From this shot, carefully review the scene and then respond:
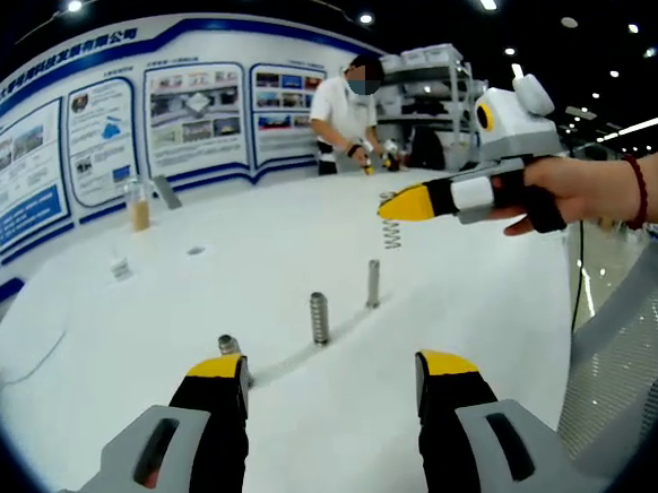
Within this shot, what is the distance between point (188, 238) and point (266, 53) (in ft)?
7.63

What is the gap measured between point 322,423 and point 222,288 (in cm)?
24.2

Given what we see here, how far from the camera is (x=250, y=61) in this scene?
68.22 inches

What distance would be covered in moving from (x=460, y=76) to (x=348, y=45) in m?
1.52

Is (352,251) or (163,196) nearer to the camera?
(352,251)

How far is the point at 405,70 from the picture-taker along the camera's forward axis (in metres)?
1.86

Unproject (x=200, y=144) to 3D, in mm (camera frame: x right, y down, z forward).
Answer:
(-1136, -904, 1767)

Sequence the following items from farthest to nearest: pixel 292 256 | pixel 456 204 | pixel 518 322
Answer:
pixel 292 256 > pixel 518 322 > pixel 456 204

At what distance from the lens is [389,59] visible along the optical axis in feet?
6.57

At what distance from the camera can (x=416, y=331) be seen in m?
0.23

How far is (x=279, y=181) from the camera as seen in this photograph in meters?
2.45

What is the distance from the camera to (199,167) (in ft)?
6.04

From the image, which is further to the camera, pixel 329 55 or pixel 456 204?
pixel 329 55

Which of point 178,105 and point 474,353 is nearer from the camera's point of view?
point 474,353

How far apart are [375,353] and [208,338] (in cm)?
17.9

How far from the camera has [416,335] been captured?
0.23 metres

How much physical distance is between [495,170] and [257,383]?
26.2cm

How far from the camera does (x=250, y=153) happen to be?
211.6 centimetres

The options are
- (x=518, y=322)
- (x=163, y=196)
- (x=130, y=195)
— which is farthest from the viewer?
(x=163, y=196)

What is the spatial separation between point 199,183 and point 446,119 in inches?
91.04

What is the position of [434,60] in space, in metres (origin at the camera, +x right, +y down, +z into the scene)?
(1.043, -1.816, 1.652)

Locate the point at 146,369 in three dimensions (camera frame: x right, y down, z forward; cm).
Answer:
(-19.2, 13.0, 17.3)

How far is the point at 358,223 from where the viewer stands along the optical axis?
552 mm
